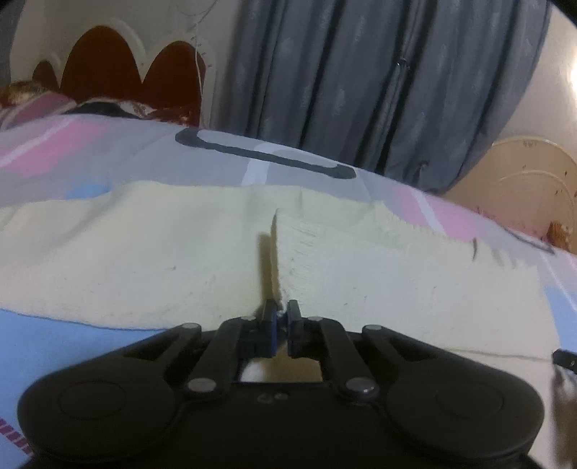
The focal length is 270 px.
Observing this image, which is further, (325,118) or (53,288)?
(325,118)

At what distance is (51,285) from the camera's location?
12.2 cm

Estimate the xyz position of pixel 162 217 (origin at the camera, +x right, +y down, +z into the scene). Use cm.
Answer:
(-9.0, -2.4, 18.8)

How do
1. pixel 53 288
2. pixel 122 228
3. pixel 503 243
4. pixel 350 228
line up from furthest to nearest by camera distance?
pixel 503 243
pixel 350 228
pixel 122 228
pixel 53 288

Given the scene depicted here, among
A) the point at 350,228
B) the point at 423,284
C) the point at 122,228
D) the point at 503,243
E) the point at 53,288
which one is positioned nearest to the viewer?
the point at 53,288

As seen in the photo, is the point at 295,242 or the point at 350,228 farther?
the point at 350,228

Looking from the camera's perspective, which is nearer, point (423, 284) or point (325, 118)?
point (423, 284)

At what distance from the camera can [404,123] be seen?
0.977 m

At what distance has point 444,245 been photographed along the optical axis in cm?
25.6

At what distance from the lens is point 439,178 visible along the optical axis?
1.050 meters

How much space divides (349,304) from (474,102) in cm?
127.9

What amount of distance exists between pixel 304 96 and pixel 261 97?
0.177 m

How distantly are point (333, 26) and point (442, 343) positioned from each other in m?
1.129

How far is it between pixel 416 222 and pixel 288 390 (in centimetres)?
27.7

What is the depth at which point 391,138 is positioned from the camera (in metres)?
1.036

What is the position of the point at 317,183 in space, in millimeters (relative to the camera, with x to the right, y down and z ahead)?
(39, -72, 289)

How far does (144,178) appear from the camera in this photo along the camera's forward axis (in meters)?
0.223

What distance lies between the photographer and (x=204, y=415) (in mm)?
50

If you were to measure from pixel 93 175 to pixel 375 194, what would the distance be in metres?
0.314

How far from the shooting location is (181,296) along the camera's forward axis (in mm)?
147

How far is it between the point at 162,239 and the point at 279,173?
0.158m

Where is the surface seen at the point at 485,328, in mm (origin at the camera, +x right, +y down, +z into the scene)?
(176, 68, 176)

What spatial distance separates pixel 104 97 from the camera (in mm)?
995
